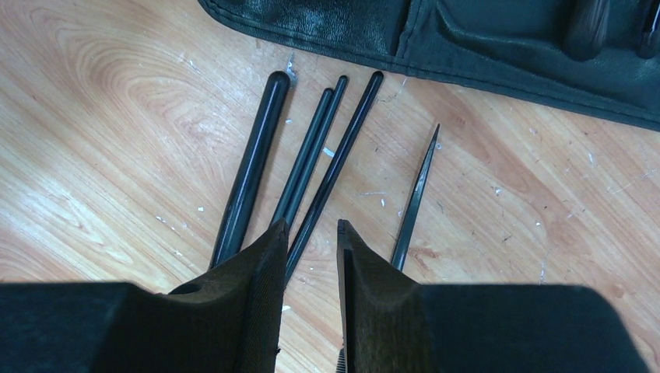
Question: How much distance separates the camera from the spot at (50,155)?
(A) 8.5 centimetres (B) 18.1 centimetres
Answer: B

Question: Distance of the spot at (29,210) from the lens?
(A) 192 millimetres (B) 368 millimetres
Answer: A

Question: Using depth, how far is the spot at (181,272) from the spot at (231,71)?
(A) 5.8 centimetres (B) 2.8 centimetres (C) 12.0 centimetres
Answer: C

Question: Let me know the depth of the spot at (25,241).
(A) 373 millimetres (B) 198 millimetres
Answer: B

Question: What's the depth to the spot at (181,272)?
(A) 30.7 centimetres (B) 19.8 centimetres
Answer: B

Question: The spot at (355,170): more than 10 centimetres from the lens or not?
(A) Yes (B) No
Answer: A

